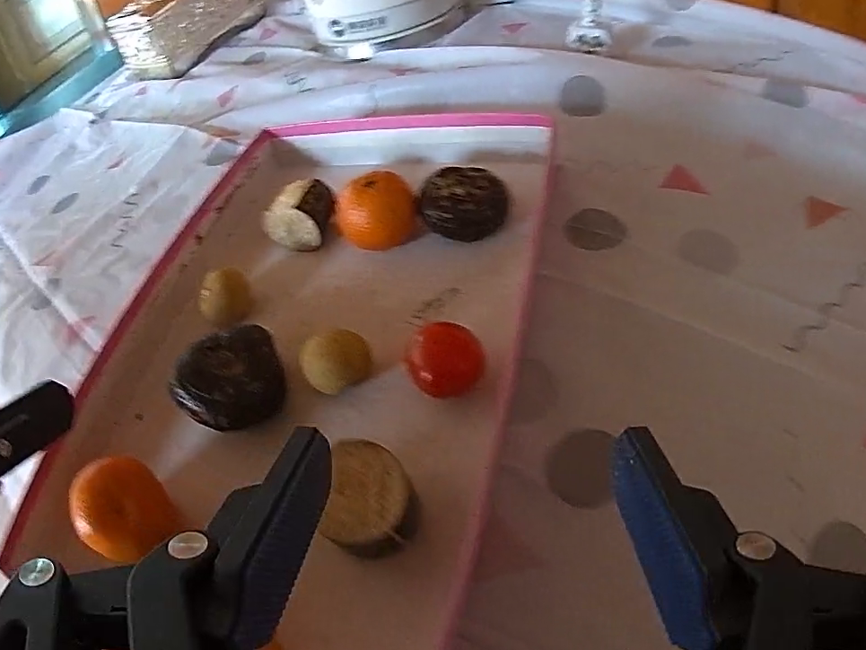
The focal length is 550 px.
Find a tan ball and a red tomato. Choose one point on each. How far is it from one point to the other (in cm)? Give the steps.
Tan ball: pixel (335, 362), depth ≈ 20.8 cm
Red tomato: pixel (444, 359), depth ≈ 20.0 cm
Gap in the image plane ≈ 4.3 cm
Depth gap = 20.8 - 20.0 = 0.8 cm
Distance = √(gap in the image plane² + depth gap²) = √(4.3² + 0.8²) = 4.4 cm
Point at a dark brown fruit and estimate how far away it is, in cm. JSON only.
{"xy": [229, 377], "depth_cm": 20.2}
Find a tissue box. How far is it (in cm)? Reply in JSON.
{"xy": [187, 25], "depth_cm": 54.0}
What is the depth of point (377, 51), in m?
0.463
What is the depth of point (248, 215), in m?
0.316
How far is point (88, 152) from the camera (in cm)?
46.8
